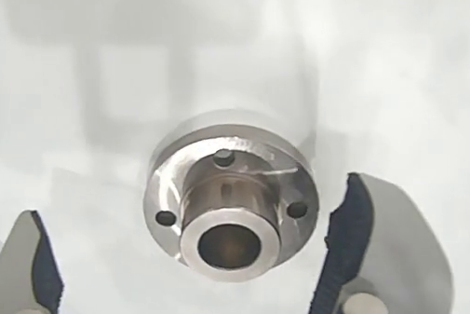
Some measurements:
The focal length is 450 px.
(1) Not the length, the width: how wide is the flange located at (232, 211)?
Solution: My estimate is 2.1 inches.
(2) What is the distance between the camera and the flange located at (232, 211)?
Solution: The depth is 4.9 inches.
